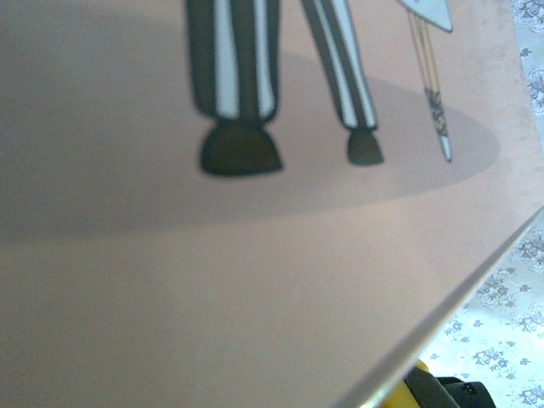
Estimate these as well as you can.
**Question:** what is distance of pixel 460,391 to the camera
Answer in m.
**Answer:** 0.232 metres.

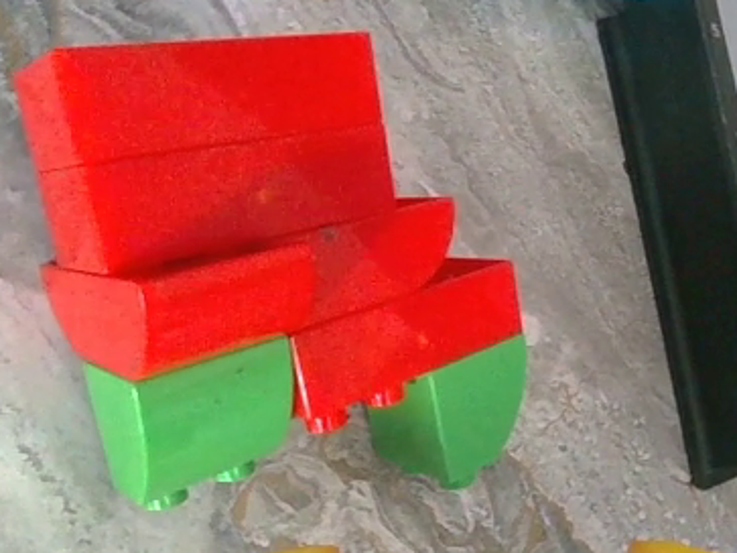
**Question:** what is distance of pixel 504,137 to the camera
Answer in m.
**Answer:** 0.261 metres.

